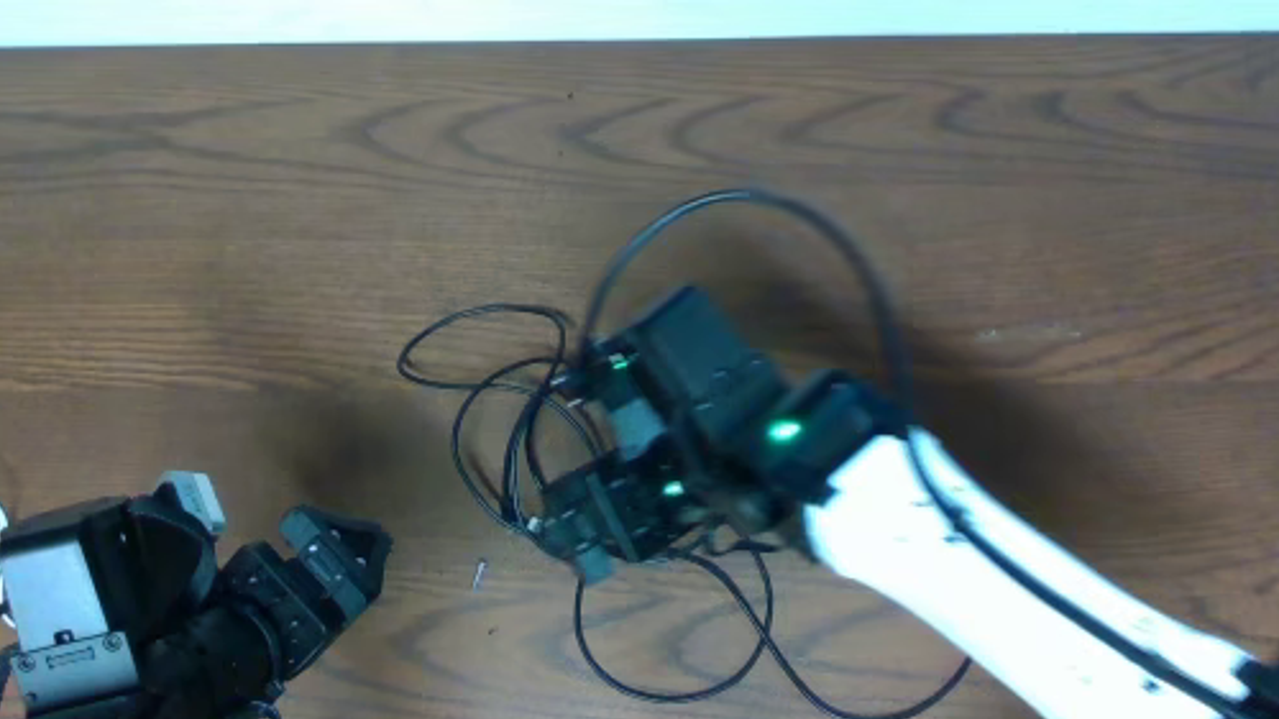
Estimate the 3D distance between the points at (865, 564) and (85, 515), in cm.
34.6
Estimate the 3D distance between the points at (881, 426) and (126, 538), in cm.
34.6
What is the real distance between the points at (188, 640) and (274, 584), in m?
0.055
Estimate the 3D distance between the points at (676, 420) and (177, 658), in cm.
27.5
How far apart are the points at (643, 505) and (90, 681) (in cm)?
32.1
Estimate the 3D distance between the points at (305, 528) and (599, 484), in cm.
17.1
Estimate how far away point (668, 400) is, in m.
0.612
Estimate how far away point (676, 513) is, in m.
0.678
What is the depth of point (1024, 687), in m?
0.487
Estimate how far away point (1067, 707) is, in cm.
46.1
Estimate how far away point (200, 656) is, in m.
0.565
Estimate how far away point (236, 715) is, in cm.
63.8
